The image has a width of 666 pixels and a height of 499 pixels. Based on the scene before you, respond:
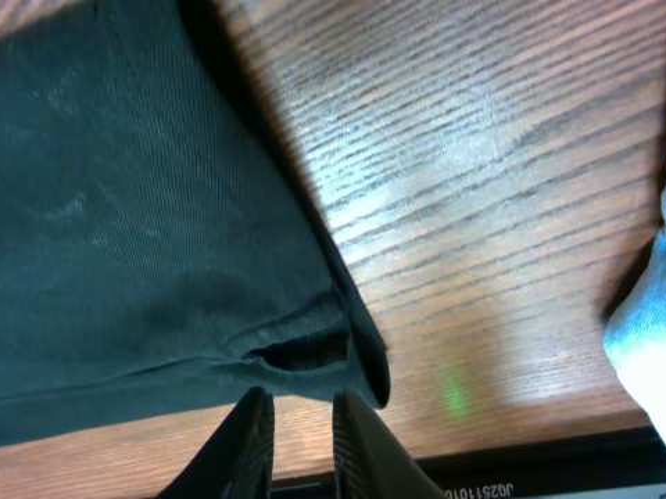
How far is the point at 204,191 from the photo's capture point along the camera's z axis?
12.1 centimetres

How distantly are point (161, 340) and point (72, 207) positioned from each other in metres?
0.06

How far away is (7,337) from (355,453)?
0.532 feet

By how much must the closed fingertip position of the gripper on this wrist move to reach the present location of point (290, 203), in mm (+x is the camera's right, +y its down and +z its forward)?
(-5, -48, 35)

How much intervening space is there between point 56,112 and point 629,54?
13.9 centimetres

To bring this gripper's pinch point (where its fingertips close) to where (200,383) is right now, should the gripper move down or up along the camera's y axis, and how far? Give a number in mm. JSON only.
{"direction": "down", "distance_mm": 23}

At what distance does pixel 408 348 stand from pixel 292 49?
0.13 meters

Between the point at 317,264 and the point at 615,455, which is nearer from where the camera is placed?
the point at 317,264

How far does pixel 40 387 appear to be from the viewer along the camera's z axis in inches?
7.46

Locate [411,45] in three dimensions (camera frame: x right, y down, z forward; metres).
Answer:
(0.019, -0.050, 0.110)

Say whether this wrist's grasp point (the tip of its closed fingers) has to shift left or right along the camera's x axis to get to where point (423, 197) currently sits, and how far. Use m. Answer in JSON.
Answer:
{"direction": "right", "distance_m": 0.035}

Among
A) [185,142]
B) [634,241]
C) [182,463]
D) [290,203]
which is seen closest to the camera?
[185,142]

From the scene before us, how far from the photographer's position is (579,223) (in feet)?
0.49

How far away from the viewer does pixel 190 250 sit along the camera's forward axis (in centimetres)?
13.9

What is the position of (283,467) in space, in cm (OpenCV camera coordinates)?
(-3.2, 14.2, 28.9)

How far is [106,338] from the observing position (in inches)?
6.57

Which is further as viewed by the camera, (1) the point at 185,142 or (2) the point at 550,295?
(2) the point at 550,295

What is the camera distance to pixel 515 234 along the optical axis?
152mm

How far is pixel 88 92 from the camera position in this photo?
100mm

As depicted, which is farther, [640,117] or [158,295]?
[158,295]

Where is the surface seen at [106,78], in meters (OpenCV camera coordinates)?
(-0.051, -0.039, 0.097)

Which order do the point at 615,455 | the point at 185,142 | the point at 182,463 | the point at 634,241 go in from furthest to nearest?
the point at 182,463 → the point at 615,455 → the point at 634,241 → the point at 185,142

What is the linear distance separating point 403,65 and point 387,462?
0.09 meters

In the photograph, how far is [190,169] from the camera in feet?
0.38

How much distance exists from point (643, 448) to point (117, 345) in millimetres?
256

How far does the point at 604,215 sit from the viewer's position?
0.477 ft

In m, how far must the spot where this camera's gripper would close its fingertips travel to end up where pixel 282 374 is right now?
0.08
